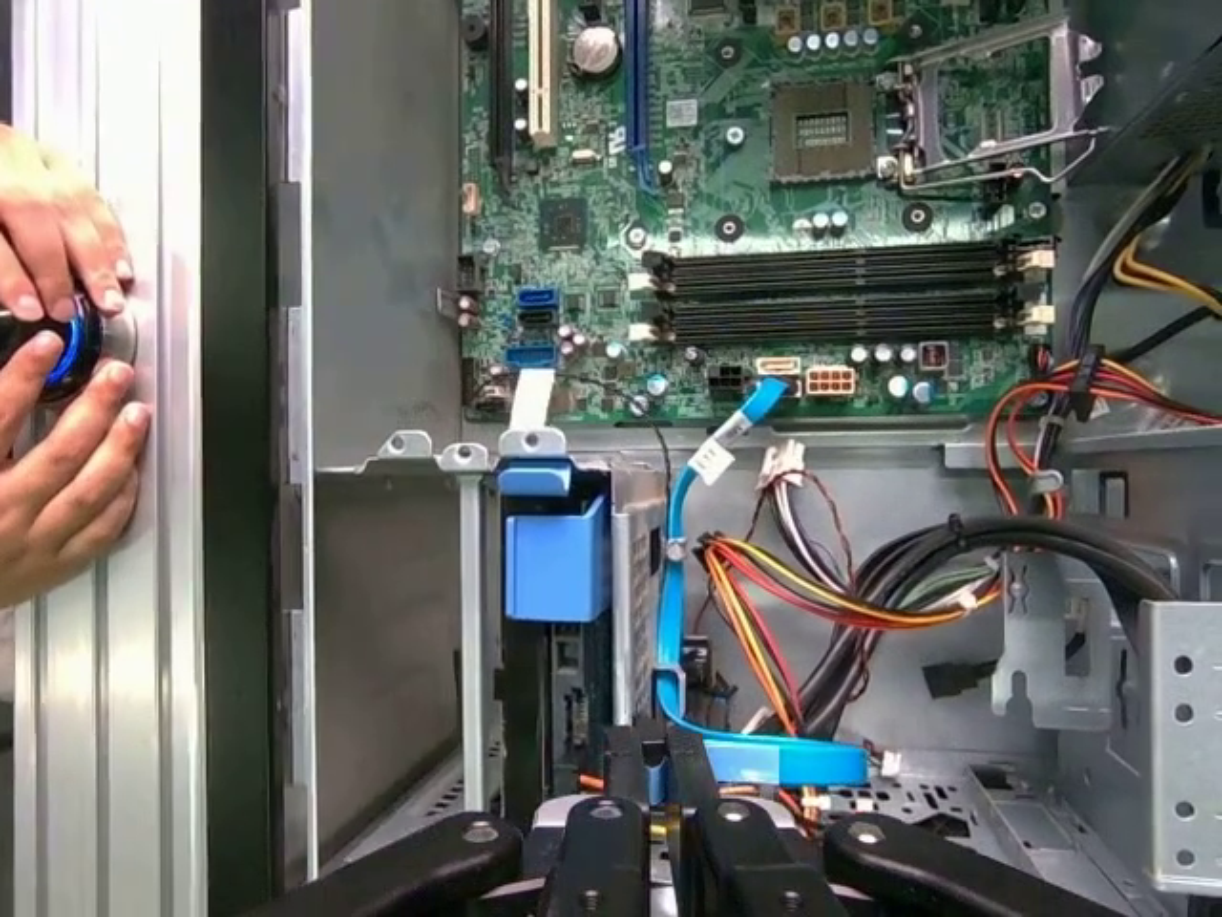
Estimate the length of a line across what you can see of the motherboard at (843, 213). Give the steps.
True span ≈ 24.2 cm
Opposite edges: (463, 213), (1053, 213)
Span in pixels = 1053 - 463 = 590 px
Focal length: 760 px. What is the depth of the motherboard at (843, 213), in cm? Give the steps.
Distance = focal length × true span / span in pixels = 760 × 24.2 / 590 = 31.2 cm
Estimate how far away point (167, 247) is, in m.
0.393
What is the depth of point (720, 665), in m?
0.332
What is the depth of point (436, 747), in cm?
30.8
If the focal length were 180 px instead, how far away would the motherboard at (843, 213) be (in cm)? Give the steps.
Distance = focal length × true span / span in pixels = 180 × 24.2 / 590 = 7.4 cm
